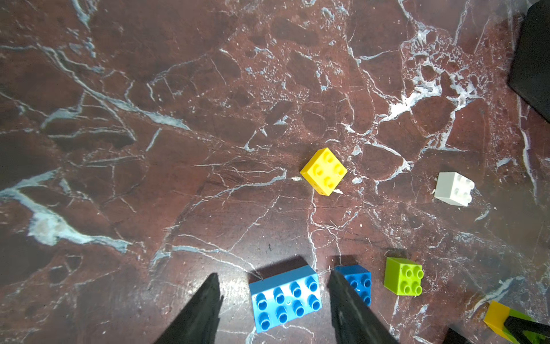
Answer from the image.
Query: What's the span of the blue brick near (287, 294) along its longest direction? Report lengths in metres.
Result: 0.061 metres
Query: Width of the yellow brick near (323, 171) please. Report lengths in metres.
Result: 0.034 metres
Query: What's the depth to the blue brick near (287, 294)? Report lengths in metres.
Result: 0.173 metres
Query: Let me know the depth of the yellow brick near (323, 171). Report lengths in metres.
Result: 0.182 metres
